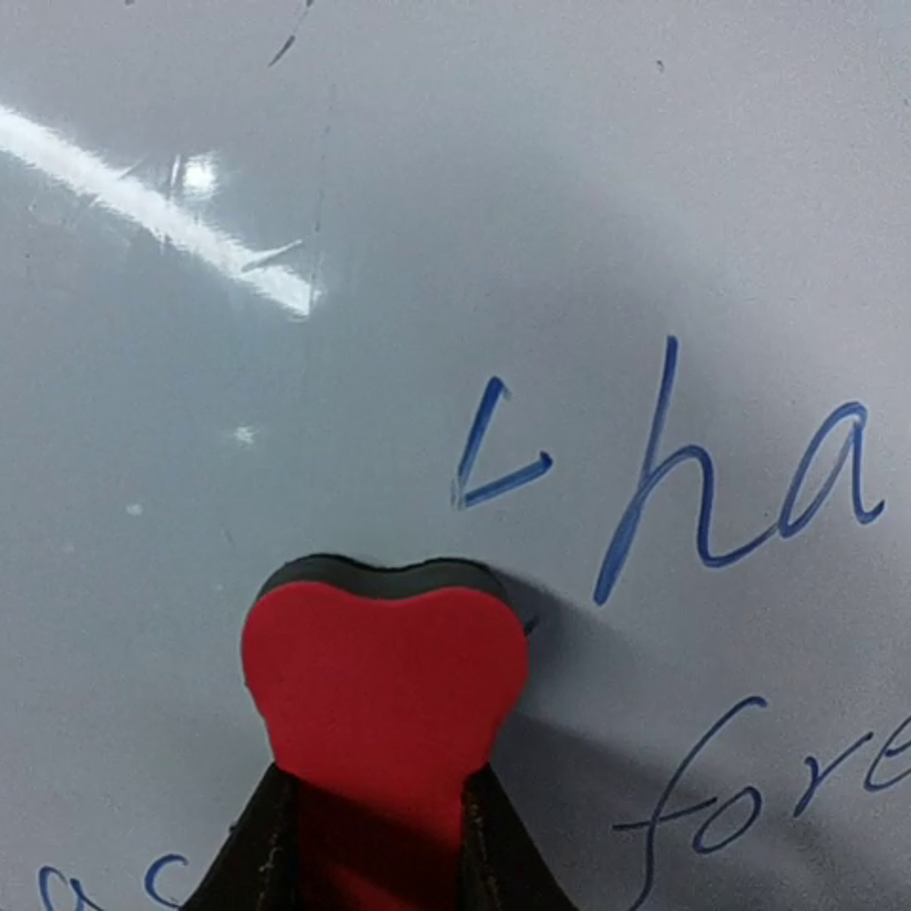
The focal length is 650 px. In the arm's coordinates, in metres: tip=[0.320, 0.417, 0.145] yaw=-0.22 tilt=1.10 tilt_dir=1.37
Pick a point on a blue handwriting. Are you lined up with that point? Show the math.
Blue handwriting: pixel (706, 503)
Going straight down, the gripper lands at: (378, 787)
Error right in the image ≈ 0.055 m
Error up in the image ≈ 0.038 m
Image right, in the arm's axes = (cos(yaw), sin(yaw)) = (cos(-0.22), sin(-0.22)) = (0.976, -0.218)
Image up, in the arm's axes = (-sin(yaw), cos(yaw)) = (0.218, 0.976)
Move = error right * image right + error up * image up = 0.055 * (0.976, -0.218) + 0.038 * (0.218, 0.976) = (0.062, 0.025) m
Target = tip + move = (0.320, 0.417) + (0.062, 0.025) = (0.382, 0.442) m
Length of the move = sqrt(0.062^2 + 0.025^2) = 0.067 m
Lined up (within 0.02 m)? 0.067 >= 0.02, so no
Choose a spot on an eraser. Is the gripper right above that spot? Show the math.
Eraser: pixel (384, 684)
Going straight down, the gripper lands at: (378, 787)
Error right in the image ≈ 0.002 m
Error up in the image ≈ 0.011 m
Image right, in the arm's axes = (cos(yaw), sin(yaw)) = (cos(-0.22), sin(-0.22)) = (0.976, -0.218)
Image up, in the arm's axes = (-sin(yaw), cos(yaw)) = (0.218, 0.976)
Move = error right * image right + error up * image up = 0.002 * (0.976, -0.218) + 0.011 * (0.218, 0.976) = (0.004, 0.010) m
Target = tip + move = (0.320, 0.417) + (0.004, 0.010) = (0.324, 0.427) m
Length of the move = sqrt(0.004^2 + 0.010^2) = 0.011 m
Lined up (within 0.02 m)? 0.011 < 0.02, so yes
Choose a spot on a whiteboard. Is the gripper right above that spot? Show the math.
Whiteboard: pixel (128, 380)
Going straight down, the gripper lands at: (378, 787)
Error right in the image ≈ -0.037 m
Error up in the image ≈ 0.050 m
Image right, in the arm's axes = (cos(yaw), sin(yaw)) = (cos(-0.22), sin(-0.22)) = (0.976, -0.218)
Image up, in the arm's axes = (-sin(yaw), cos(yaw)) = (0.218, 0.976)
Move = error right * image right + error up * image up = -0.037 * (0.976, -0.218) + 0.050 * (0.218, 0.976) = (-0.025, 0.057) m
Target = tip + move = (0.320, 0.417) + (-0.025, 0.057) = (0.295, 0.474) m
Length of the move = sqrt((-0.025)^2 + 0.057^2) = 0.062 m
Lined up (within 0.02 m)? 0.062 >= 0.02, so no
